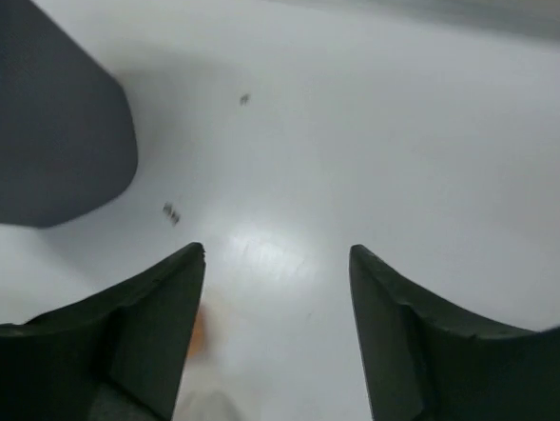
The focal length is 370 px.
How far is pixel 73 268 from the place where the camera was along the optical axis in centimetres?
48.0

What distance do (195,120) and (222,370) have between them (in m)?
0.298

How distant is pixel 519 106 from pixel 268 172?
272mm

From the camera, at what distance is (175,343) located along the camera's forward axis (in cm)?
11.6

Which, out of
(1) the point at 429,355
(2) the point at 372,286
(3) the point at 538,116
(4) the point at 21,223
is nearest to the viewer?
(1) the point at 429,355

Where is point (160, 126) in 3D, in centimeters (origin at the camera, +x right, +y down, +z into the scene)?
(-15.6, -11.0, 48.8)

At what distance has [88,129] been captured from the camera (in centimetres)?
40.0

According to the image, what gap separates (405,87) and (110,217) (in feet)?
1.281

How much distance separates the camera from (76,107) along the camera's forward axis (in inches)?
15.20

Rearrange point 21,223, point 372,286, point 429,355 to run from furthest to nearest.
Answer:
point 21,223
point 372,286
point 429,355

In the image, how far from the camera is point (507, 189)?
0.356 metres

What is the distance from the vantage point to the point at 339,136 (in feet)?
1.365

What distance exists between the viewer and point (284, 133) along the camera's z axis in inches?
17.15

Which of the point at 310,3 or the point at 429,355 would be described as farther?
the point at 310,3

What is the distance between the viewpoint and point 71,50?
0.417 m

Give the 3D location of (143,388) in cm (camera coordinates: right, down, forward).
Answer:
(-3.3, 4.3, 9.2)

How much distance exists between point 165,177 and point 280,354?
251 mm

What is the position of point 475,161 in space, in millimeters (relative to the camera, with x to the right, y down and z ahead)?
(198, -50, 370)

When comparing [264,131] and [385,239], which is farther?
[264,131]

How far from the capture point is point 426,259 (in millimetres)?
365

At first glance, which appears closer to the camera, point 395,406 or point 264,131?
point 395,406

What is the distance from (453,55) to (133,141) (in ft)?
1.301

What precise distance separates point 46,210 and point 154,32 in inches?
11.09
